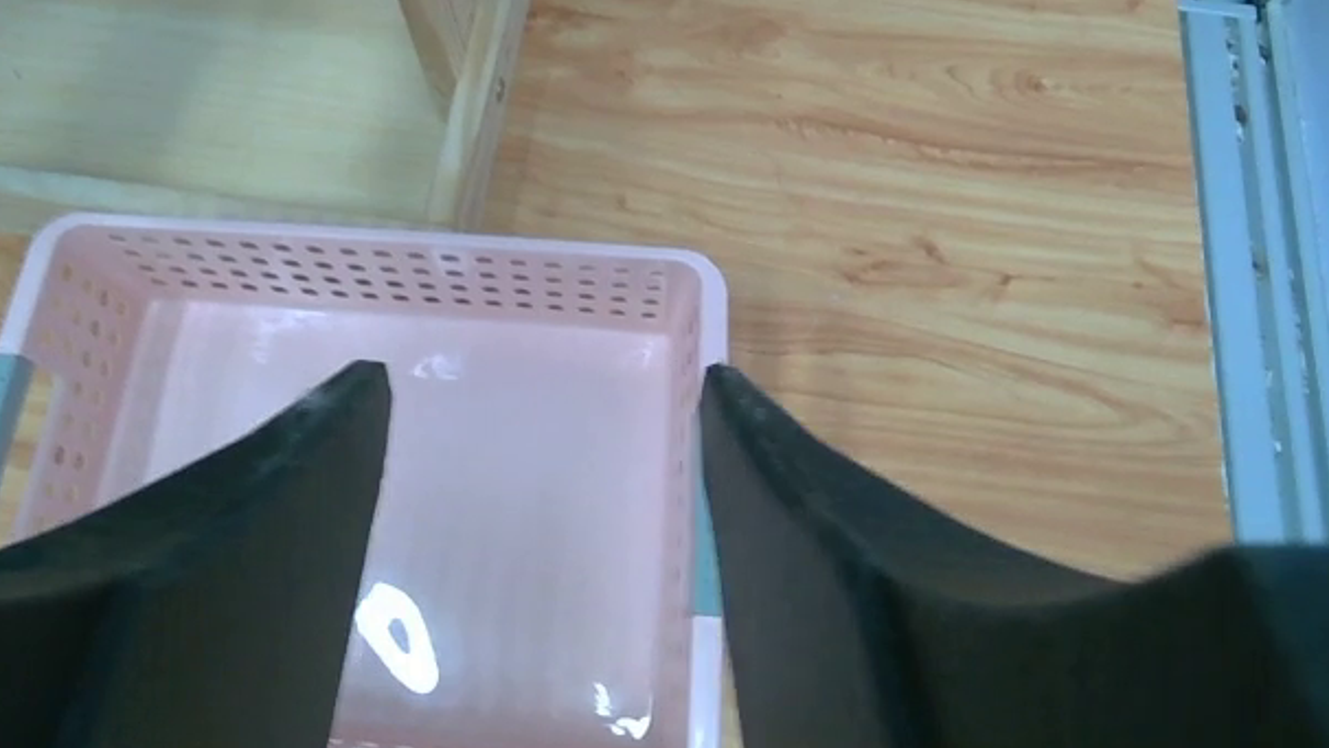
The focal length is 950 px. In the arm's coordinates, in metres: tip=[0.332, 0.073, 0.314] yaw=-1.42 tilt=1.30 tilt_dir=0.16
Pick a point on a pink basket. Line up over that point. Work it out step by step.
Pink basket: pixel (534, 628)
Spot straight below the gripper: (577, 587)
Error right in the picture ≈ -0.020 m
Error up in the picture ≈ -0.017 m
Picture right, in the arm's axes = (cos(yaw), sin(yaw)) = (cos(-1.42), sin(-1.42)) = (0.150, -0.989)
Picture up, in the arm's axes = (-sin(yaw), cos(yaw)) = (0.989, 0.150)
Move = error right × picture right + error up × picture up = -0.020 × (0.150, -0.989) + (-0.017) × (0.989, 0.150) = (-0.020, 0.017) m
Goal = tip + move = (0.332, 0.073) + (-0.020, 0.017) = (0.312, 0.090) m
Distance to move = √((-0.020)² + 0.017²) = 0.026 m
Already lined up (within 0.02 m)? 0.026 ≥ 0.02, so no
